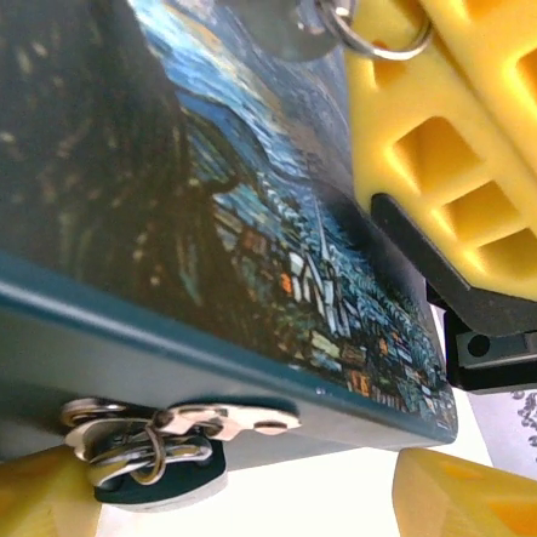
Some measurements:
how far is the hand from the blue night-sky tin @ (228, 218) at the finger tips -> 56 mm
